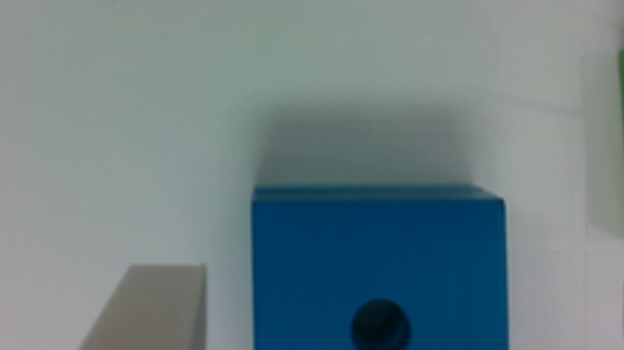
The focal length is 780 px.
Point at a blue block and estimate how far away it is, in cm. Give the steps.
Position in the image: (379, 282)
Edge pixels: (254, 286), (505, 286)
Size in the image = 505 - 254 = 251 px
True size ≈ 6.8 cm
Distance = focal length × true size / size in the image = 780 × 6.8 / 251 = 21.1 cm
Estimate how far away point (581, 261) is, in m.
0.24
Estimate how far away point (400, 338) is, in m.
0.22
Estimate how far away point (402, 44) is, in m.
0.24
